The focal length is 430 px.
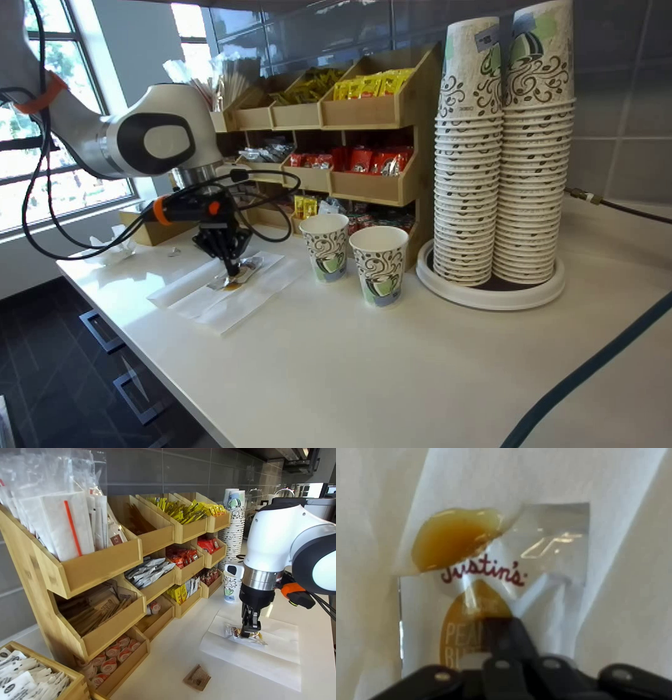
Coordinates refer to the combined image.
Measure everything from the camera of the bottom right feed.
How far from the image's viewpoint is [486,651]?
153 millimetres

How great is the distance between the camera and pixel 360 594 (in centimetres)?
16.5

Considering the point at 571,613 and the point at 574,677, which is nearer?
the point at 574,677

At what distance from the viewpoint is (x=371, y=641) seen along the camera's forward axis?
0.172 m

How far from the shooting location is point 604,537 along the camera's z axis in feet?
0.556

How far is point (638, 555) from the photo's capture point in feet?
0.568

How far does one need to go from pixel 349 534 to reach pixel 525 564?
6.7 centimetres

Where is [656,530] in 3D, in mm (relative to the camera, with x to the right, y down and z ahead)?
(55, -16, 171)

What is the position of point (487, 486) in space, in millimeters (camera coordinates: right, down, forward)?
(-7, -31, 158)

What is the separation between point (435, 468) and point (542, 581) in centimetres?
5.6

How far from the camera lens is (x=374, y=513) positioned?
0.156 meters

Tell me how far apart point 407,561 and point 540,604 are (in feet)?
0.174

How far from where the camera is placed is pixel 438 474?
6.07 inches

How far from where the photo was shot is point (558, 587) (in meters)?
0.165

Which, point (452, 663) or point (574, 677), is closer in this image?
point (574, 677)

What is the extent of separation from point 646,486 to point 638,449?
1.4 cm
